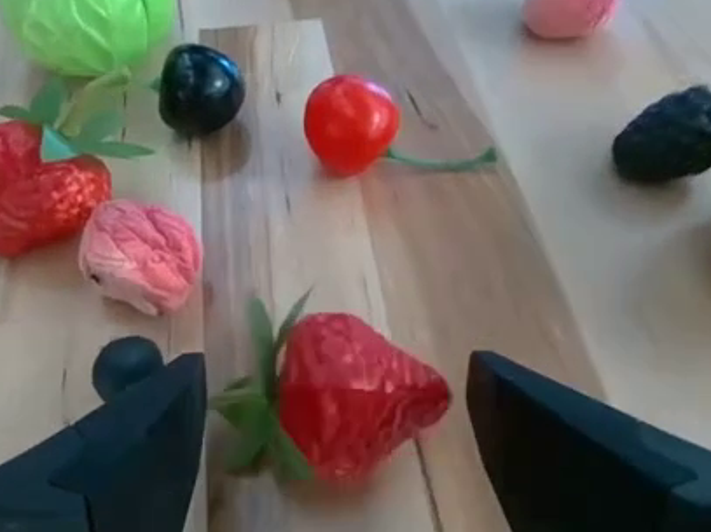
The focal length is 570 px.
How far off is the red strawberry located at (358,396) from whoever took this picture in metres? Leave out the unit.
Answer:
0.100
How much distance lies between the surface at (469,109) and the surface at (521,86), point to point in metres? Leave out the unit.
Answer:
0.021
How far from the red strawberry located at (358,396) is the cherry tomato located at (352,121) in metres? Leave out the unit.
Answer:
0.077
What's the distance from my viewpoint to the green vegetable located at (84,13) in metres? Leave out the unit.
Answer:
0.152
Find the distance between the cherry tomato located at (352,121) and the camera. Give it in metres. Leave out the unit.
Answer:
0.148
Estimate depth: the surface at (203,234). Give it in metres. Leave out the unit.
Answer:
0.147
Compute the depth of the surface at (521,86) in camera coordinates. Give it in metres. Leave out the unit.
Answer:
0.187
What is the depth value of the surface at (4,253) in metres? Leave out the unit.
Answer:
0.134
